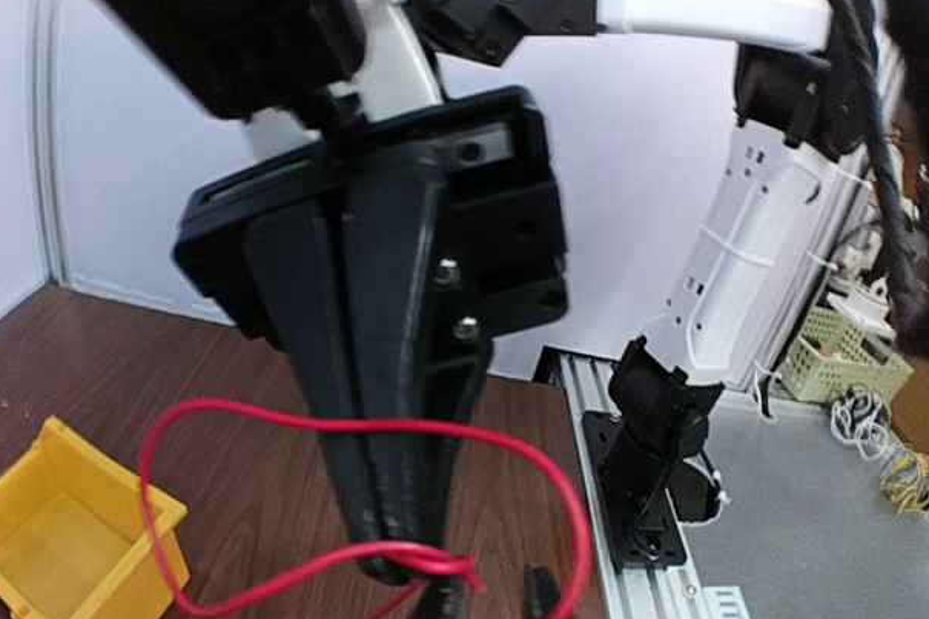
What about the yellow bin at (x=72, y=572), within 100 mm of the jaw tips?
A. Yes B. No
B
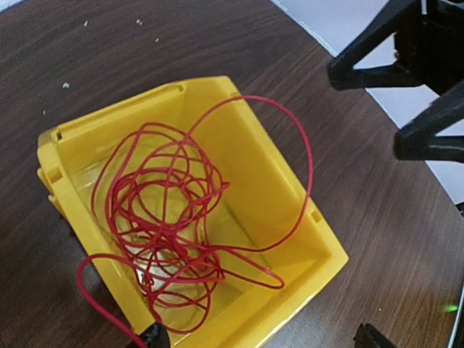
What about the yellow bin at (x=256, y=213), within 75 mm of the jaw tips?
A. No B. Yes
A
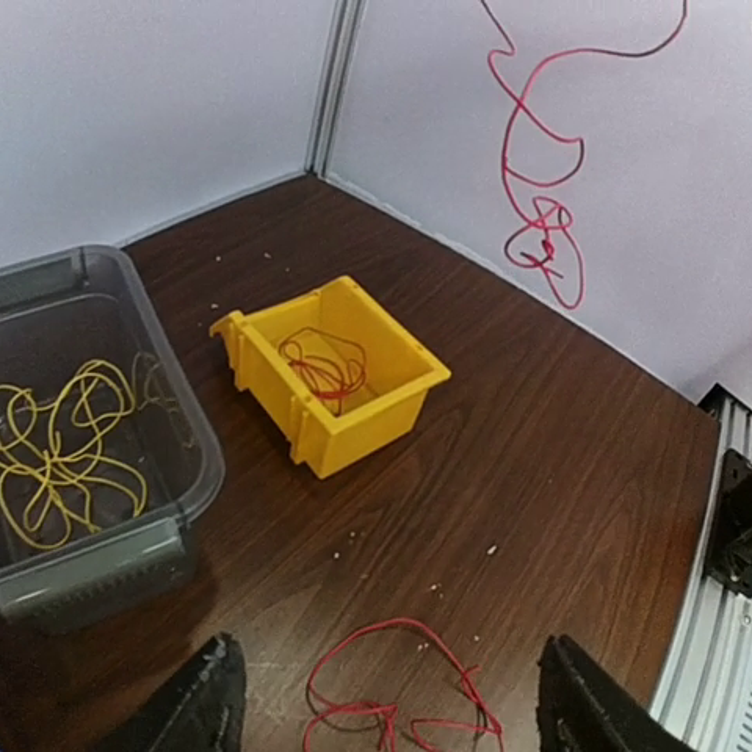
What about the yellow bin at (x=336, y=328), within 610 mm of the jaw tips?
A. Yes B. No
A
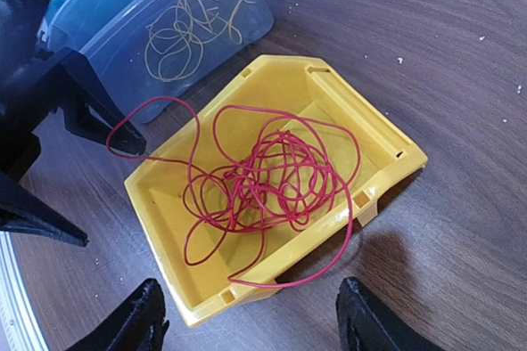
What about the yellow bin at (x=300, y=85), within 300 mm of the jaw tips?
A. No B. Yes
B
